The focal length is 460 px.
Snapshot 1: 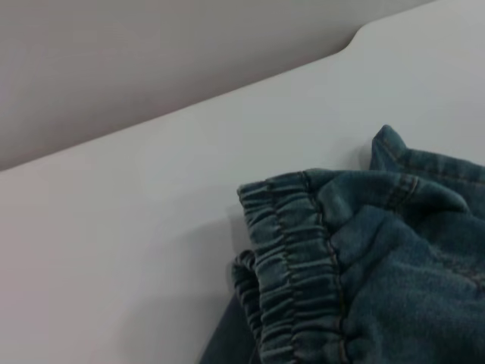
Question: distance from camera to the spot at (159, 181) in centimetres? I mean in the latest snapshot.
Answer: 34.2 centimeters

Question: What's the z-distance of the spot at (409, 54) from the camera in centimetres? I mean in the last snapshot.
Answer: 44.2 centimeters

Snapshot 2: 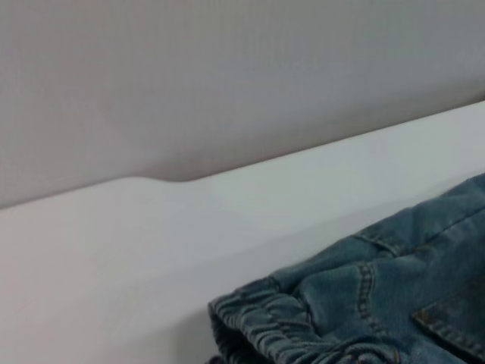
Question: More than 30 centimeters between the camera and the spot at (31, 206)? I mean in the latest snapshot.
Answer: yep

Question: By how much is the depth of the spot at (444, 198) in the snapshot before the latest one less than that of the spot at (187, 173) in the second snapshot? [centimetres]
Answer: 18.1 centimeters

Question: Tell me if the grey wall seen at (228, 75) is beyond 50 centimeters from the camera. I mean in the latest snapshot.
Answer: nope

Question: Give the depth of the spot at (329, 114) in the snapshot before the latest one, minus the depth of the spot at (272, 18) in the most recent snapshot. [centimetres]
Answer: 5.4 centimeters

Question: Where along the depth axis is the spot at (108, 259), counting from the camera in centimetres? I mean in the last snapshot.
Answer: 36.3 centimeters

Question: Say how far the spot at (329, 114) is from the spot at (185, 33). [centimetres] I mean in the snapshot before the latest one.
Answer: 13.4 centimeters

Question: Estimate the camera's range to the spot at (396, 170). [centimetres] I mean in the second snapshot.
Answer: 41.4 centimeters

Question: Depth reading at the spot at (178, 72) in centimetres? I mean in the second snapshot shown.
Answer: 34.4 centimeters

